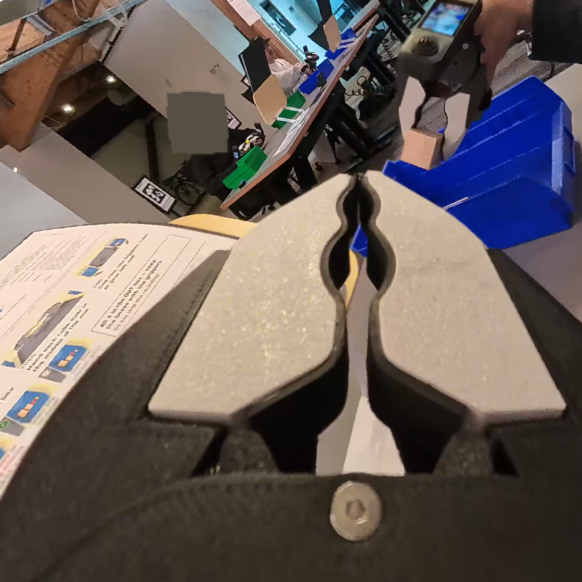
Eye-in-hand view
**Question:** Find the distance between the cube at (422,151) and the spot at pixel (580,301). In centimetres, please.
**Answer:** They're about 23.1 centimetres apart.

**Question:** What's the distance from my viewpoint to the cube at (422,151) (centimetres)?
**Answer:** Roughly 46.4 centimetres.

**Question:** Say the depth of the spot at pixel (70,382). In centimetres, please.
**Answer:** It's 40.8 centimetres away.

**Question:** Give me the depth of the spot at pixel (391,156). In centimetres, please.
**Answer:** Around 305.0 centimetres.

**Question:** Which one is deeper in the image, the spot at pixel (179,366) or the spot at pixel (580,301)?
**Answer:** The farther one is the spot at pixel (580,301).

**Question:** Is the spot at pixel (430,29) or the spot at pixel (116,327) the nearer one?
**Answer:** The spot at pixel (430,29) is nearer the lens.

